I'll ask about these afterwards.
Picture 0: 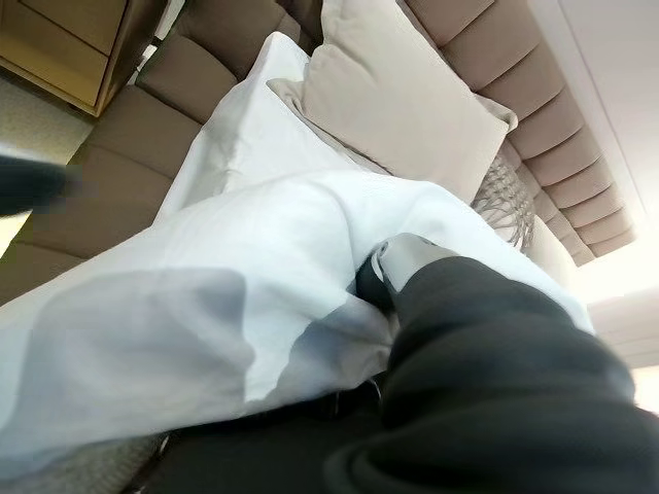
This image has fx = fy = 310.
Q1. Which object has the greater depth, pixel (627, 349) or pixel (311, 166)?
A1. pixel (627, 349)

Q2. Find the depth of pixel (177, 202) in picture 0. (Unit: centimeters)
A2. 56.2

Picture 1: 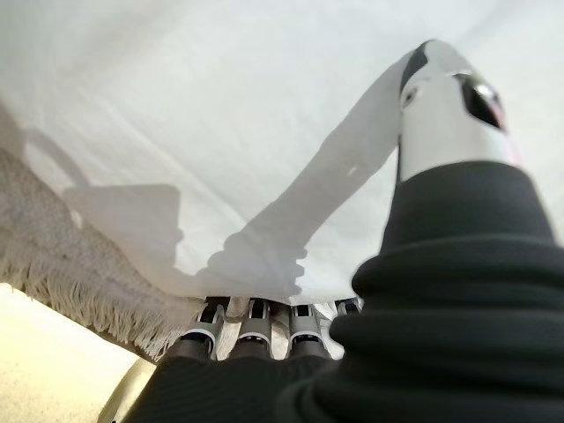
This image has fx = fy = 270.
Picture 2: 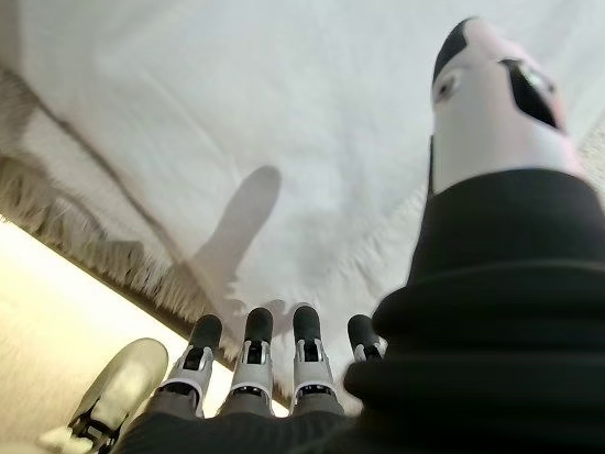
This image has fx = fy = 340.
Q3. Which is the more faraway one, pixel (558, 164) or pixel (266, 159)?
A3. pixel (266, 159)

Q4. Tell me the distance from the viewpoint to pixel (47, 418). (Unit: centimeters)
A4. 35.8

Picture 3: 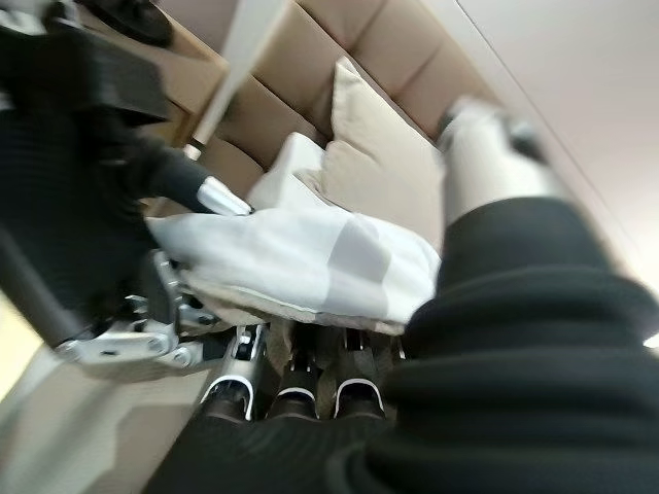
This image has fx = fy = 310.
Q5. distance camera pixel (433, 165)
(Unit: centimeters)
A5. 96.3

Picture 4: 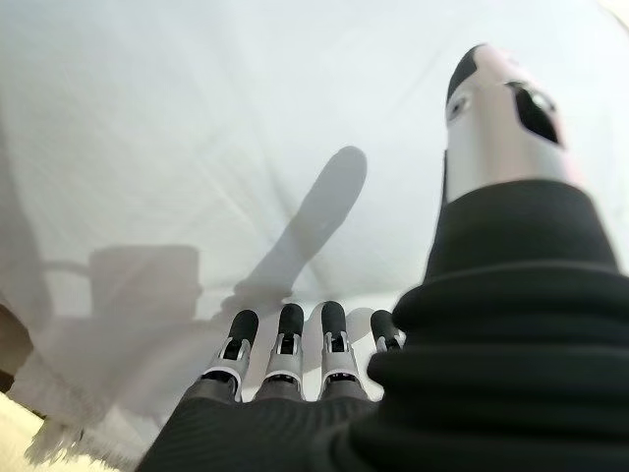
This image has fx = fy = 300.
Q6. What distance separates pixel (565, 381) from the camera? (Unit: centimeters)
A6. 4.3

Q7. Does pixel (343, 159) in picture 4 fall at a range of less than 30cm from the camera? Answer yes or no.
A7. yes

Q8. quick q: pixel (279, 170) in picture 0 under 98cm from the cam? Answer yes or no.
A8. yes

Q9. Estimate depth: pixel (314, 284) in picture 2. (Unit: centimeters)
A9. 23.5

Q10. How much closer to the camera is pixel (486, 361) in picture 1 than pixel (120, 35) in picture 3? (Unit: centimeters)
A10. 63.7

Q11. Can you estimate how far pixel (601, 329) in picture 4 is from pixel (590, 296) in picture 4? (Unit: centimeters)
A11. 0.6

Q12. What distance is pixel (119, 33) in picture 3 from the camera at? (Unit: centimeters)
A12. 67.6

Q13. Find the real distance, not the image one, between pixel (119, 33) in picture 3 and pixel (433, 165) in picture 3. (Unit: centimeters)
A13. 84.8

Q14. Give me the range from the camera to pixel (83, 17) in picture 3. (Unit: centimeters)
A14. 63.2

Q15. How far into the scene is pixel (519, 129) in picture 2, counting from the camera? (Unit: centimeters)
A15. 7.1

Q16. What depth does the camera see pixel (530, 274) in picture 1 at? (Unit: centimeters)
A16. 4.4

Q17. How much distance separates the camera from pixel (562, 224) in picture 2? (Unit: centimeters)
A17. 5.9

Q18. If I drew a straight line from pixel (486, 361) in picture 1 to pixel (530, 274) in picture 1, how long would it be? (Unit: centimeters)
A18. 1.6

